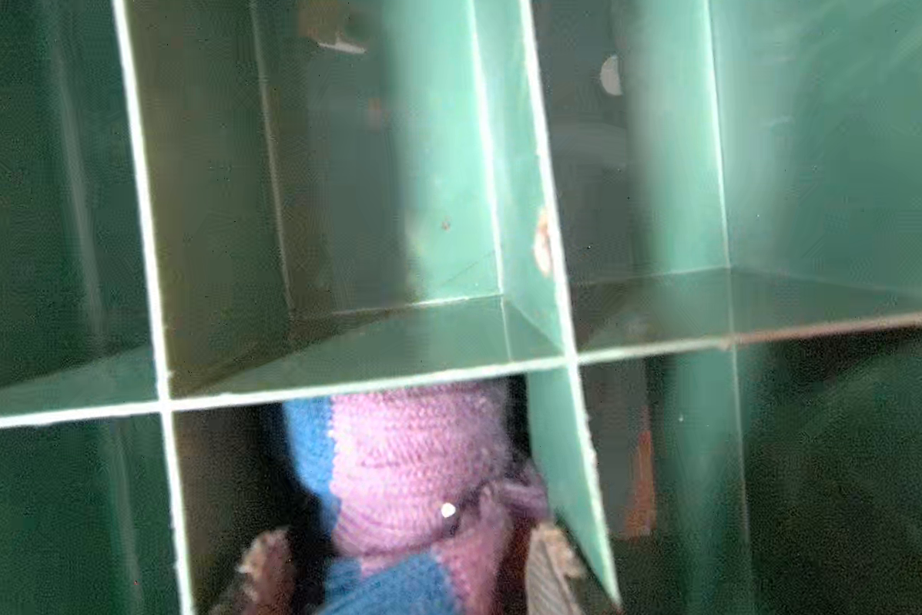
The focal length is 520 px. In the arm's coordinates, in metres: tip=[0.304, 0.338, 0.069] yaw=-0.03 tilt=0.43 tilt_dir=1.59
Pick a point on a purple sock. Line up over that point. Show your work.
Purple sock: pixel (411, 470)
Where the gripper would land: (407, 558)
Gap right in the picture ~ 0.002 m
Gap up in the picture ~ 0.014 m
Picture right, in the arm's axes = (cos(yaw), sin(yaw)) = (cos(-0.03), sin(-0.03)) = (1.000, -0.030)
Picture up, in the arm's axes = (-sin(yaw), cos(yaw)) = (0.030, 1.000)
Move = gap right * picture right + gap up * picture up = 0.002 * (1.000, -0.030) + 0.014 * (0.030, 1.000) = (0.002, 0.014) m
New position = tip + move = (0.304, 0.338) + (0.002, 0.014) = (0.306, 0.352) m
Distance to move = sqrt(0.002**2 + 0.014**2) = 0.014 m
Lined up already (within 0.02 m)? 0.014 < 0.02, so yes
